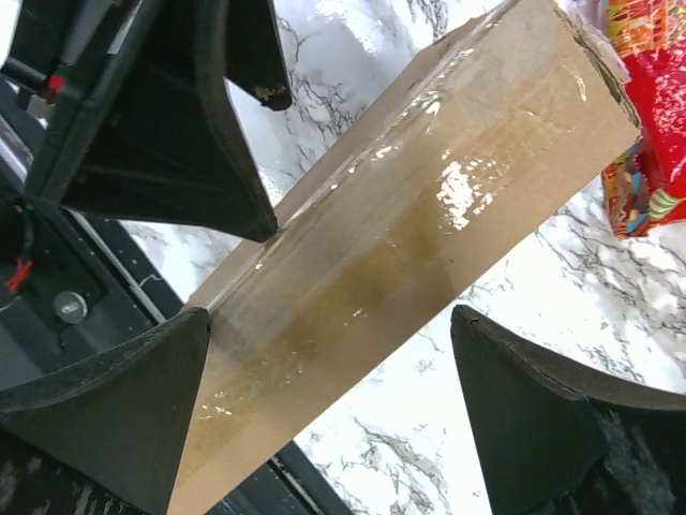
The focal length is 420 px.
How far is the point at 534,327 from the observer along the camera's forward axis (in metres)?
0.33

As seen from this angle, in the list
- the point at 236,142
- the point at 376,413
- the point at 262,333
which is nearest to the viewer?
the point at 236,142

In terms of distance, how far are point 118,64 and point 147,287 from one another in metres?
0.31

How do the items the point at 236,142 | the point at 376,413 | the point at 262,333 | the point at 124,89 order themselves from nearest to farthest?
the point at 124,89 < the point at 236,142 < the point at 262,333 < the point at 376,413

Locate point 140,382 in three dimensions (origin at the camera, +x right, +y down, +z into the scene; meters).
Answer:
(-0.049, 0.029, 0.100)

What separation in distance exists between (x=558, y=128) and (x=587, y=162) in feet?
0.05

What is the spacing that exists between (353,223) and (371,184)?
0.047ft

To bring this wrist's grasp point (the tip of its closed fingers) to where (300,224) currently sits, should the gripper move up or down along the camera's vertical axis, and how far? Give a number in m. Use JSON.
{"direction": "up", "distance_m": 0.031}

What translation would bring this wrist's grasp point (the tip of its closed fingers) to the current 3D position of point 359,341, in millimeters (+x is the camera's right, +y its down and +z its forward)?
(11, 10, 4)

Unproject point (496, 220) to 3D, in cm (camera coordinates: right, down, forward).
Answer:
(4.9, -1.3, 13.8)

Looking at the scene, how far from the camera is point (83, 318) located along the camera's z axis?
0.38 m

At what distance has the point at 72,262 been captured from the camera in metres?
0.37

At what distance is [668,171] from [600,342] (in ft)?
0.47

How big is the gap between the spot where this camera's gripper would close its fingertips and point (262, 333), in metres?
0.03

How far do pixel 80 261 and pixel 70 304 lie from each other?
42 millimetres

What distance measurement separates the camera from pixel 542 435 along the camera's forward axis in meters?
0.08

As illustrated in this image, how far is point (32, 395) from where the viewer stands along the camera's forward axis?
0.07 m

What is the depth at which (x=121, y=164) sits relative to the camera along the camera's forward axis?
126mm

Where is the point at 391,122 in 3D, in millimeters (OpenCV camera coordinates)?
(15, -44, 136)

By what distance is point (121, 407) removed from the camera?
0.09m

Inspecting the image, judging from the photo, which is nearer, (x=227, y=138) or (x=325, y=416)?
(x=227, y=138)

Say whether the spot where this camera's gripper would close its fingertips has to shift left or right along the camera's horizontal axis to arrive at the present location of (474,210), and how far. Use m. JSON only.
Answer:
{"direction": "right", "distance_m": 0.048}

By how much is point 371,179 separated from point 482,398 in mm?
73

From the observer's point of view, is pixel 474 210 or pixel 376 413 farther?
pixel 376 413

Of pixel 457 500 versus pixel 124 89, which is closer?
pixel 124 89

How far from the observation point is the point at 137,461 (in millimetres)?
98

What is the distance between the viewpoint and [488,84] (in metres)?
0.12
